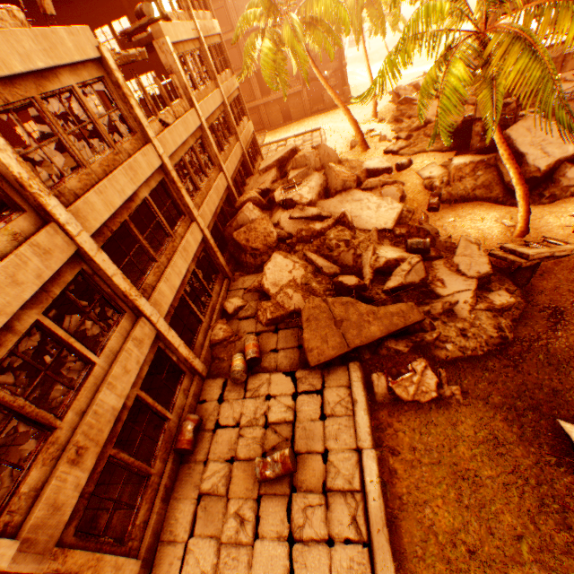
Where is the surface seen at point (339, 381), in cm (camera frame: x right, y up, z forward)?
(156, -282, 854)

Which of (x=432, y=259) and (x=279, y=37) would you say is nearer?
(x=432, y=259)

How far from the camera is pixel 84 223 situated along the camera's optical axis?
21.5ft

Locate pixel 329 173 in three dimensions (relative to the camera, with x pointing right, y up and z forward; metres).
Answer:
(2.26, 6.02, 15.22)

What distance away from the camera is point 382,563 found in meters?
5.52

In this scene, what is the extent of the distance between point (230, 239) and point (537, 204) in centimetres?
1340

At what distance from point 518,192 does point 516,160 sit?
144 inches

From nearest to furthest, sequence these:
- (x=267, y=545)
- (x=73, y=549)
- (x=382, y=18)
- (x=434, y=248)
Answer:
(x=73, y=549), (x=267, y=545), (x=434, y=248), (x=382, y=18)

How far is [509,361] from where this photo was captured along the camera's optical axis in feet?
27.9

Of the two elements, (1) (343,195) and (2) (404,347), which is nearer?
(2) (404,347)

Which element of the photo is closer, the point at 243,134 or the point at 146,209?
the point at 146,209

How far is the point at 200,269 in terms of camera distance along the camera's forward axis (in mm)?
14617

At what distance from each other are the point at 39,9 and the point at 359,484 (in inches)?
933

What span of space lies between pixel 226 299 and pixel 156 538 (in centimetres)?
757

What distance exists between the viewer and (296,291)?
1100cm

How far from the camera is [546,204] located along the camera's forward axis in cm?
1173

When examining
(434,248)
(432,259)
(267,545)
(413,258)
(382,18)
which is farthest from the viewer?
(382,18)

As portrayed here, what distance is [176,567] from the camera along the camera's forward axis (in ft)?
21.3

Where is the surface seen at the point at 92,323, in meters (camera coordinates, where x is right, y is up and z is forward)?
(-5.69, -1.06, 8.41)

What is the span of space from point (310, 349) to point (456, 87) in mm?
8293

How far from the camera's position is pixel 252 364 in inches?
386

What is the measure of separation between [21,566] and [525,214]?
51.8ft

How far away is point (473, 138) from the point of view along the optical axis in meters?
13.9
